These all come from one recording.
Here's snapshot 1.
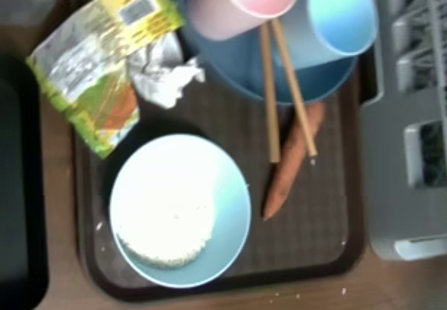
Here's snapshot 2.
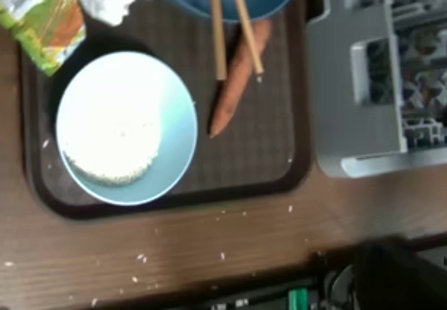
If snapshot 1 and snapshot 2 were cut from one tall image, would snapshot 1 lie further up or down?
up
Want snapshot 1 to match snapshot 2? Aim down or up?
down
